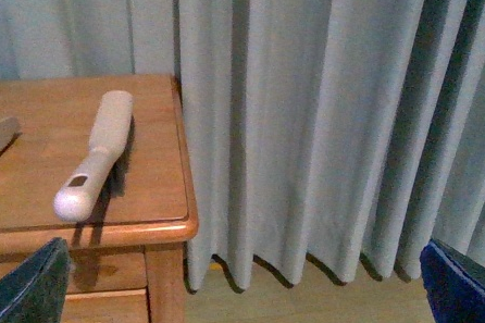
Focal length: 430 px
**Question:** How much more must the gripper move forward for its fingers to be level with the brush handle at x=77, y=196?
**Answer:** 16.9 cm

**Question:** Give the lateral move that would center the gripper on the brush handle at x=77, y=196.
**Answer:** left by 9.7 cm

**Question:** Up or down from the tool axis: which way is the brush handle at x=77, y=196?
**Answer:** down

